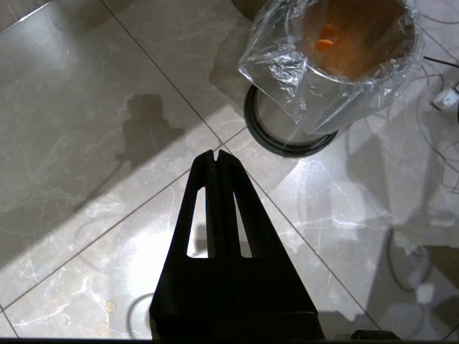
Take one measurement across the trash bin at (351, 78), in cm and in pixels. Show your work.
True size ≈ 23.6 cm
Edge pixels: (247, 78), (412, 78)
Apparent size = 412 − 247 = 165 px
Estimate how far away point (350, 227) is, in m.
0.693
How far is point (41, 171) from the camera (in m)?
0.735
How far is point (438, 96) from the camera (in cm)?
74.9
